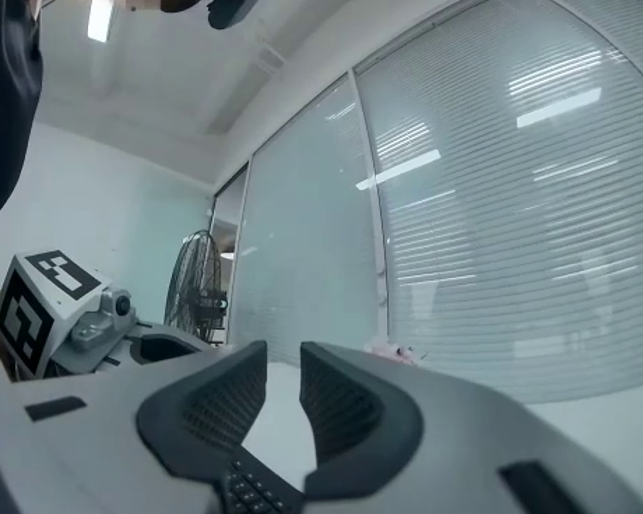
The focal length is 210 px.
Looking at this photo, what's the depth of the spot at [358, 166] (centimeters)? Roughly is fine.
84 cm
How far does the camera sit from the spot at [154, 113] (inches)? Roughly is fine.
67 in
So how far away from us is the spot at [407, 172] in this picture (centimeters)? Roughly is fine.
68 cm
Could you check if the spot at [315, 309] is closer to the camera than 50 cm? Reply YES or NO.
NO
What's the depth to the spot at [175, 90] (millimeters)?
1657 mm
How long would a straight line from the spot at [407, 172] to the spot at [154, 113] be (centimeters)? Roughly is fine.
287 cm
